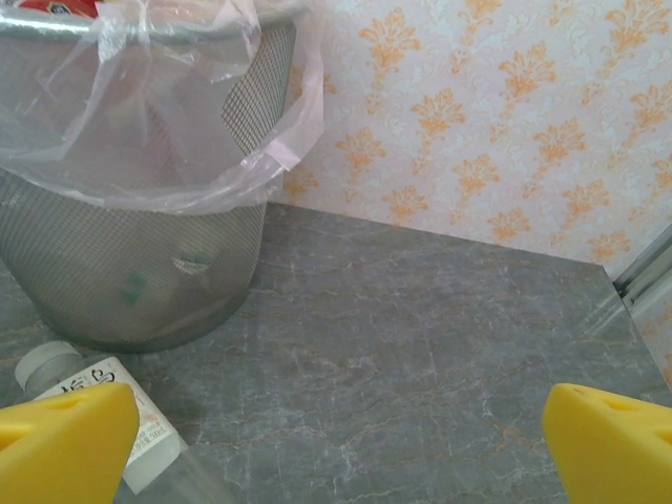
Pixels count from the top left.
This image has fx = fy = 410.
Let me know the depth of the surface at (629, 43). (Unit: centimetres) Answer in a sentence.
The depth of the surface at (629, 43) is 38.5cm.
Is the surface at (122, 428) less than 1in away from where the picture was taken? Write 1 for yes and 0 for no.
0
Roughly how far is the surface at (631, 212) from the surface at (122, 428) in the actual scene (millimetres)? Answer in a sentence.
As the crow flies, the surface at (631, 212) to the surface at (122, 428) is 600mm.
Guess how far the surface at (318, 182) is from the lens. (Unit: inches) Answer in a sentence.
The surface at (318, 182) has a depth from the camera of 20.4in.
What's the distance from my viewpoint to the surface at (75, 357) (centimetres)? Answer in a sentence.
The surface at (75, 357) appears at a camera distance of 31.6cm.
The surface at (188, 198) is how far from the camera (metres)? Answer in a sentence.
In camera coordinates, the surface at (188, 198) has a depth of 0.219m.
